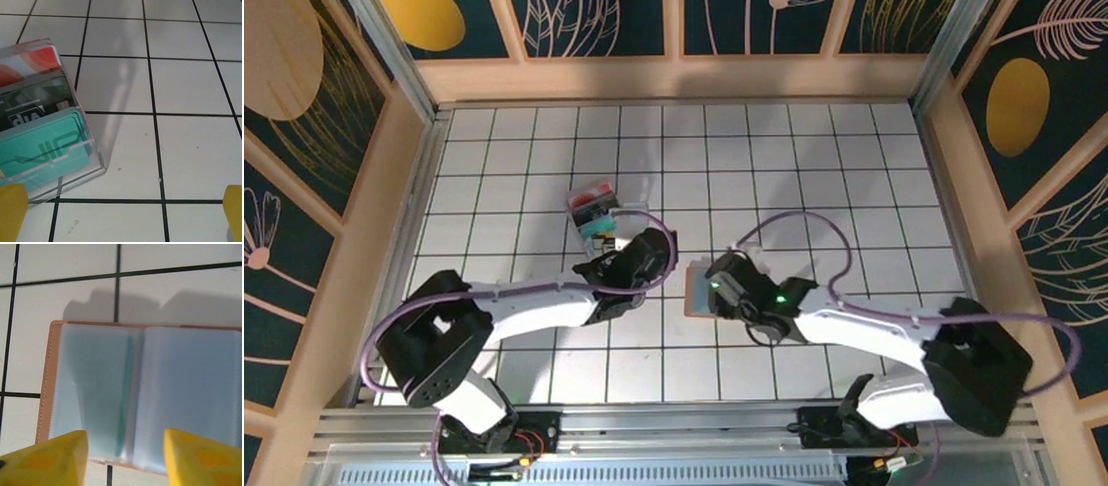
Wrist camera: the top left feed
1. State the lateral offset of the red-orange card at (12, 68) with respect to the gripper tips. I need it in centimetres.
Estimate: 9.7 cm left.
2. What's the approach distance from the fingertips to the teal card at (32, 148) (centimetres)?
7.0 cm along the approach axis.
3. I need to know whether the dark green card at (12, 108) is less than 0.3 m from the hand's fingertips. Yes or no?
yes
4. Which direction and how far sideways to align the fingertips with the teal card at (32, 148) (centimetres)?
For the teal card at (32, 148): 7.7 cm left.
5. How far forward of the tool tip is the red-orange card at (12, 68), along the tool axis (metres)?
About 0.105 m along the axis.
